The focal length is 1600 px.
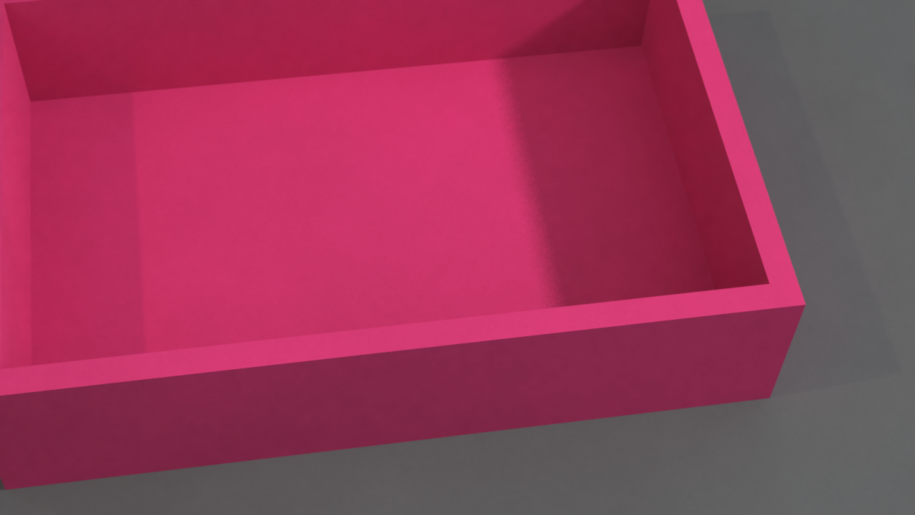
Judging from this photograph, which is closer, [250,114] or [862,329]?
[862,329]

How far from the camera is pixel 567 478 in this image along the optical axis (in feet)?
1.04

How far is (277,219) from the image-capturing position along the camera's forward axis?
13.71 inches

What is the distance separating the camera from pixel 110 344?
12.91 inches

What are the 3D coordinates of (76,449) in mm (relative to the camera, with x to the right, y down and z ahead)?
(-72, 36, 303)

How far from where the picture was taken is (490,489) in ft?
1.03

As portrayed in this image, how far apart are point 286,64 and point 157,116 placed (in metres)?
0.03

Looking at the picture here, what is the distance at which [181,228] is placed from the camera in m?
0.35

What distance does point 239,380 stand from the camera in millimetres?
292

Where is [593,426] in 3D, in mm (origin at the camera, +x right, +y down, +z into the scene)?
(28, 34, 324)

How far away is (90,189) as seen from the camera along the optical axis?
35.1 cm

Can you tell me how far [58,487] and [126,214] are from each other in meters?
0.07

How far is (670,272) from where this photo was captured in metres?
0.34

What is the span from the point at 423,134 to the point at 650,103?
2.12 inches

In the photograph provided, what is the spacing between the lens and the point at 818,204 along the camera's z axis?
1.182 feet

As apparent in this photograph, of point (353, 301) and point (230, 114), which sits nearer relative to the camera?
point (353, 301)

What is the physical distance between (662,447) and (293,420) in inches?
2.94

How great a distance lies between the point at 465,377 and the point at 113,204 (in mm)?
95

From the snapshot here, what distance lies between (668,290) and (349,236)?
0.229 ft

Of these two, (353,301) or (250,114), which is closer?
(353,301)

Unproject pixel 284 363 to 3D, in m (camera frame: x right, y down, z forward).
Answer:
(-0.031, 0.019, 0.290)
